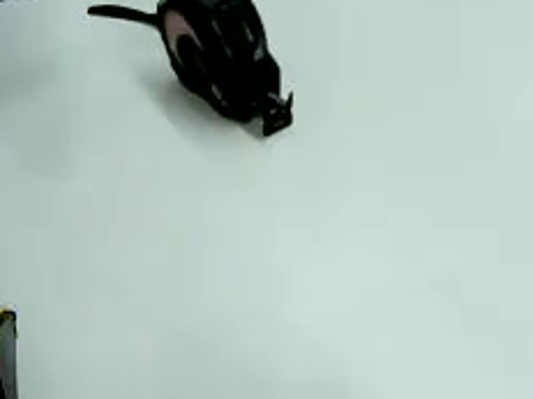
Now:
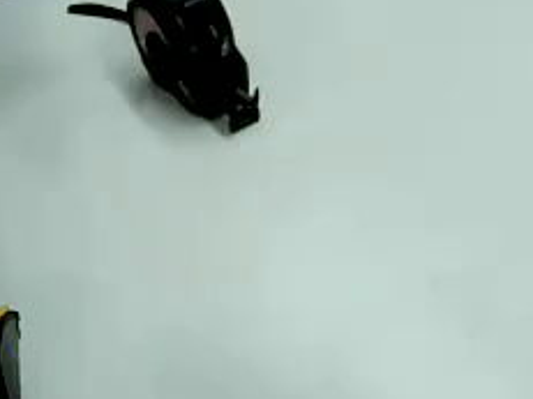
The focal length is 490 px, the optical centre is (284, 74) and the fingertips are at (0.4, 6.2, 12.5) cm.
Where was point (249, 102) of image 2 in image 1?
[282, 106]
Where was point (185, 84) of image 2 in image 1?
[218, 87]
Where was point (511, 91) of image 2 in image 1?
out of view
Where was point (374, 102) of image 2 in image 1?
[403, 106]
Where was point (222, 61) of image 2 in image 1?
[255, 64]
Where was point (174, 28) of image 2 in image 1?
[209, 32]
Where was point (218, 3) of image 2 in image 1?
[251, 7]
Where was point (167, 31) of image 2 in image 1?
[201, 34]
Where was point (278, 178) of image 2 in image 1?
[303, 181]
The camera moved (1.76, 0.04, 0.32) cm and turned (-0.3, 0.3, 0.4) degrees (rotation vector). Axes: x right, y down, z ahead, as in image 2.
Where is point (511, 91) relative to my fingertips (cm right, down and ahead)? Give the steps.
Match in image 1: out of view, so can't triangulate
Estimated depth ≈ 30.0 cm
Right of the camera ≈ 15.0 cm
Down from the camera ≈ 1.1 cm
From the fingertips = (right, down, depth) - fingertips = (15.0, 1.1, 30.0) - (0.4, 6.2, 12.5) = (14.6, -5.1, 17.5) cm
Would the fingertips close on that exact spot? no
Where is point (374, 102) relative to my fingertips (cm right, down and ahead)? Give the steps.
Match in image 1: (403, 106)
Lens distortion: small
Corrected for the turn = (403, 106) rotated by (0.3, -0.3, -0.4) degrees = (400, 103)
Shift in x = 400 - 374 = 26 px
Pixels from centre = 400 - 284 = 116 px
Depth = (focal length × move right - pixels from centre × move ahead) / shift = (490 × 1.76 - 116 × 0.32) / 26 = (862.4 - 37.12) / 26 = 825.28 / 26 = 31.7 cm
Right of the camera = (x - centre x) × depth / focal length = (374 - 284) × 31.7 / 490 = 5.8 cm
Down from the camera = (y - centre y) × depth / focal length = (102 - 74) × 31.7 / 490 = 1.8 cm
From the fingertips = (right, down, depth) - fingertips = (5.8, 1.8, 31.7) - (0.4, 6.2, 12.5) = (5.4, -4.4, 19.2) cm
Would the fingertips close on that exact spot? no
